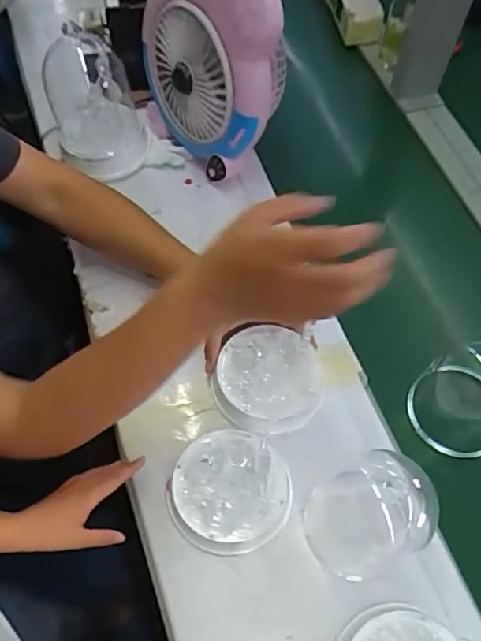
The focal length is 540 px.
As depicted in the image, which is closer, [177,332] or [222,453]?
[177,332]

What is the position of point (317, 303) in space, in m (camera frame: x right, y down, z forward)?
(0.060, -0.011, 0.431)

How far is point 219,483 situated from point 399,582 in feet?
0.768

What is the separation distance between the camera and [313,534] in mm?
627

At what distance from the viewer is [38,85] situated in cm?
117.9

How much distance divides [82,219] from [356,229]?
47.9 cm

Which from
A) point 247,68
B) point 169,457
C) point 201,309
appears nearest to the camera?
point 201,309

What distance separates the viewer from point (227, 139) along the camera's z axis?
0.836 m

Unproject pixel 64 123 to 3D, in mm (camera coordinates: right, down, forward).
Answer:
(-313, -341, 1008)

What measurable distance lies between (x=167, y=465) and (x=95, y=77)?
2.125 feet

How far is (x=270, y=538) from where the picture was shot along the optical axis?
60.8 centimetres

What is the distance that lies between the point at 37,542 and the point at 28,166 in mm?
487

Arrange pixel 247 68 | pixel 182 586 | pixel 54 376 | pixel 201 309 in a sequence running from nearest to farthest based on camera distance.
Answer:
pixel 201 309
pixel 54 376
pixel 182 586
pixel 247 68

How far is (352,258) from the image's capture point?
42.5 cm

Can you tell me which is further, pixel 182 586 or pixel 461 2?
pixel 461 2

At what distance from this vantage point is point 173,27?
86.0 centimetres

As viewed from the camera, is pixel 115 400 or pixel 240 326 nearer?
pixel 115 400

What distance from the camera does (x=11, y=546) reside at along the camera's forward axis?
0.508 m

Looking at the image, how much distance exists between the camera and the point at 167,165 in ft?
3.156

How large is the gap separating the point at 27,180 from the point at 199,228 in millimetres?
299

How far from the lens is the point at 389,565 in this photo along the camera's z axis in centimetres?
59.5

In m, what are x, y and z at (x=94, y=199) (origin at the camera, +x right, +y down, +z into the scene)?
(-0.202, -0.160, 0.768)

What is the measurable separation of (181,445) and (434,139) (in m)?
0.718
